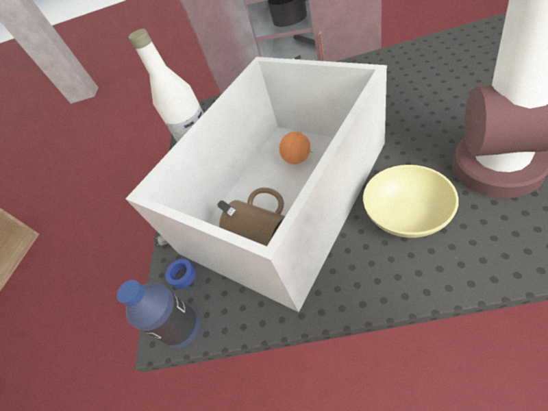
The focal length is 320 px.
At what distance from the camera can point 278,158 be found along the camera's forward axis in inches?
27.56

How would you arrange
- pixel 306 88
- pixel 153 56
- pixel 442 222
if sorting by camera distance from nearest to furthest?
pixel 442 222
pixel 153 56
pixel 306 88

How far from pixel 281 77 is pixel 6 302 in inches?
68.34

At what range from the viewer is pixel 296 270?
437 millimetres

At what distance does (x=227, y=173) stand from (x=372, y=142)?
0.28 meters

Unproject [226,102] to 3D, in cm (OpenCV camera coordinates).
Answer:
(-8.7, -18.8, 59.2)

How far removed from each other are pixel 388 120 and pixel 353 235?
294 mm

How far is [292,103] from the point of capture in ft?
2.23

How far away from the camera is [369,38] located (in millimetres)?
1394

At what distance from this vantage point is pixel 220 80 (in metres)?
1.47

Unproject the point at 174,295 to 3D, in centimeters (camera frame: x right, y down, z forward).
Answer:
(-14.3, 12.9, 46.5)

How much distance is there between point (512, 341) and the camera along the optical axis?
966 millimetres

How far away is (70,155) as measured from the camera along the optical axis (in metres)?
2.21

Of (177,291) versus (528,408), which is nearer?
(177,291)

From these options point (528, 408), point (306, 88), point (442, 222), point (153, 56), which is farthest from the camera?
point (528, 408)

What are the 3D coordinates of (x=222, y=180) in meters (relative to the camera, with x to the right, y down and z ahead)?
(-0.103, -0.050, 0.644)

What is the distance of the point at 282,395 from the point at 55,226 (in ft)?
5.06

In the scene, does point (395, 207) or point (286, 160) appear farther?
point (286, 160)

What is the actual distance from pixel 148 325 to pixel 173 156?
0.26m

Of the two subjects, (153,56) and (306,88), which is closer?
(153,56)

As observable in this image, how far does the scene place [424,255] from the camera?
1.626 ft

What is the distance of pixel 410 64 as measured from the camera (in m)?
0.79

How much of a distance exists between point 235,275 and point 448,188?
0.37m
